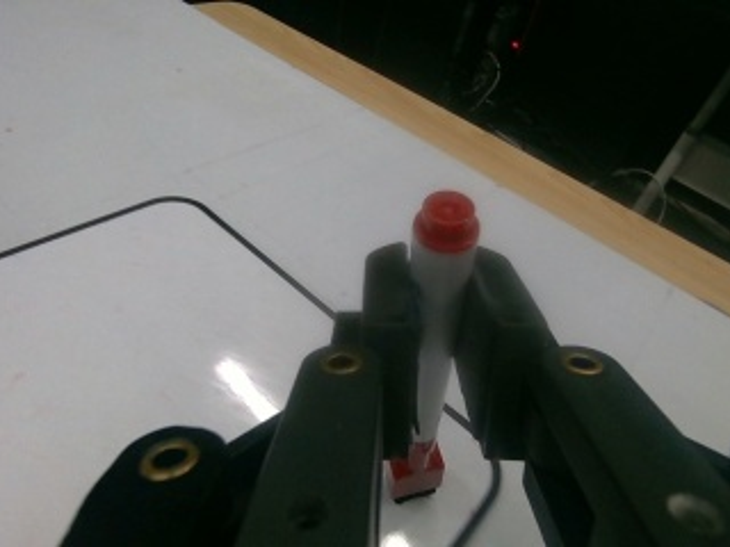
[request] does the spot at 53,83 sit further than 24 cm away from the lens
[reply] yes
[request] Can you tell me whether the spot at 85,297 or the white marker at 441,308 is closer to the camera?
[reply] the white marker at 441,308
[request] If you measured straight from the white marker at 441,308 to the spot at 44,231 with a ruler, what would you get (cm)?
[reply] approximately 21.1 cm
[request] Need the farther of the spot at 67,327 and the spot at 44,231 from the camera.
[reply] the spot at 44,231
